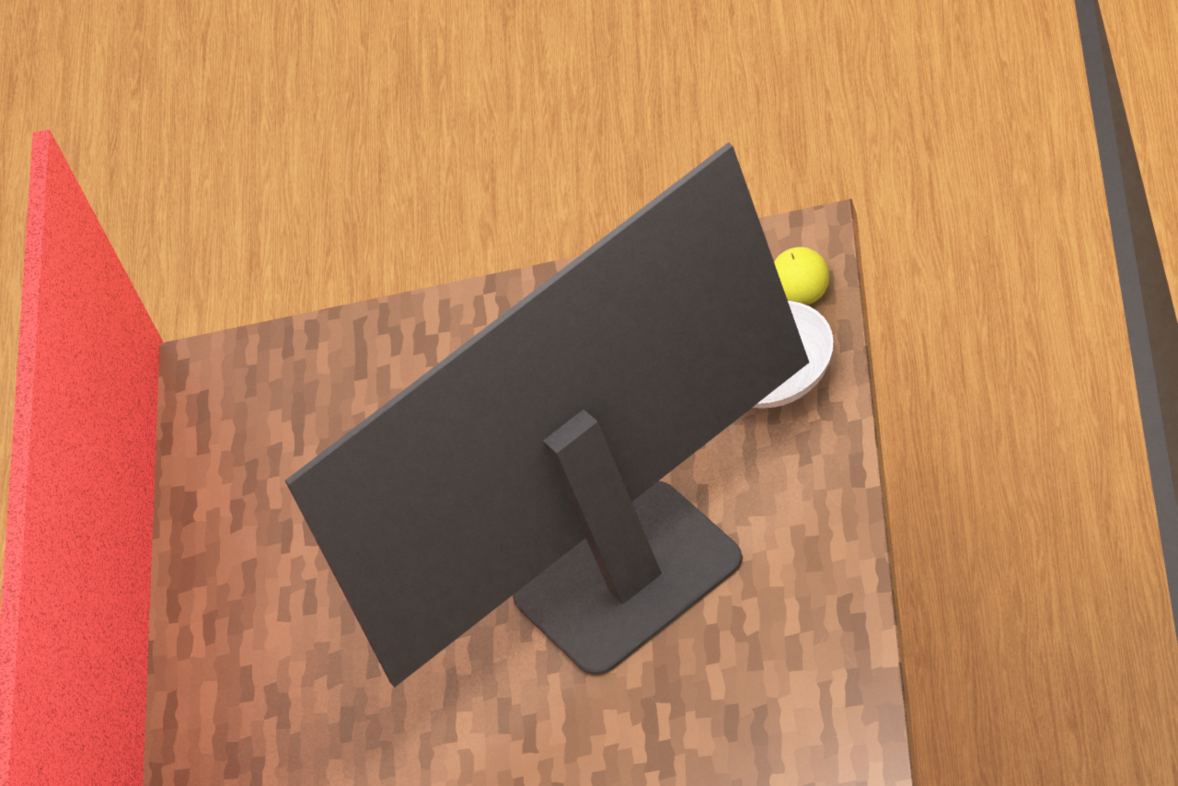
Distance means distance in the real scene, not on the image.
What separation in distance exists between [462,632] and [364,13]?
86.29 inches

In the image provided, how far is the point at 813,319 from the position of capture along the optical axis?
4.700 metres

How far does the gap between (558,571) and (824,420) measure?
1.118ft

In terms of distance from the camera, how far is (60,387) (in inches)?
179.93

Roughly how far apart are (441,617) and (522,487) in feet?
0.542

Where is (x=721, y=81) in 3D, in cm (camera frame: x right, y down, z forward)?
(19.4, -45.8, 617.1)

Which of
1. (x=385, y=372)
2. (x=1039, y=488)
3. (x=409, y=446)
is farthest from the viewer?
(x=1039, y=488)

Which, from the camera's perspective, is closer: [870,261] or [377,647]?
[377,647]

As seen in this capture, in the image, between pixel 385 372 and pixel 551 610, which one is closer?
pixel 551 610

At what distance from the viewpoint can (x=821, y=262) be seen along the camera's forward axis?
4730 millimetres

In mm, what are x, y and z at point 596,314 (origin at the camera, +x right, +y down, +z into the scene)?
(8, -81, 4309)

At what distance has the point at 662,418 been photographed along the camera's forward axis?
4.462 m

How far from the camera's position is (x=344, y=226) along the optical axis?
618.8 centimetres

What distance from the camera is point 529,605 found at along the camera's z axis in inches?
180.32

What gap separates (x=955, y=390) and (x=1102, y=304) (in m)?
0.236

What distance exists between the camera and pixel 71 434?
4.576 m

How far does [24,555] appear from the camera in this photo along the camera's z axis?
433.5 cm

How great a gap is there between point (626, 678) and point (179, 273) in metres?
1.902

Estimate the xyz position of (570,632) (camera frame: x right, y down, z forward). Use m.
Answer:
(-0.020, 0.259, 4.541)

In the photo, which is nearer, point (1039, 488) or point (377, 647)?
point (377, 647)

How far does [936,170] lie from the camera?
19.513 ft

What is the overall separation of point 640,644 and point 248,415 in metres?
0.632

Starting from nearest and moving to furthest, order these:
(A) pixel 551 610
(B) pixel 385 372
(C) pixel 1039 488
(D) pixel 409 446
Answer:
(D) pixel 409 446
(A) pixel 551 610
(B) pixel 385 372
(C) pixel 1039 488
